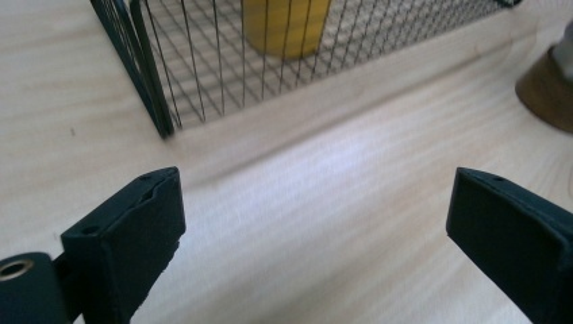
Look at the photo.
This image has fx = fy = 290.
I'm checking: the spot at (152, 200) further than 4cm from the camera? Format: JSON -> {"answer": true}
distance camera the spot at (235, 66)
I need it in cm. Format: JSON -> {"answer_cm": 20.3}
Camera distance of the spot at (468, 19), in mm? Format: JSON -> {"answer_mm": 281}
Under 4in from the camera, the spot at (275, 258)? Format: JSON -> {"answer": false}
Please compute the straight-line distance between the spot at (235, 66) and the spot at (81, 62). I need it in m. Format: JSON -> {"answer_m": 0.100}
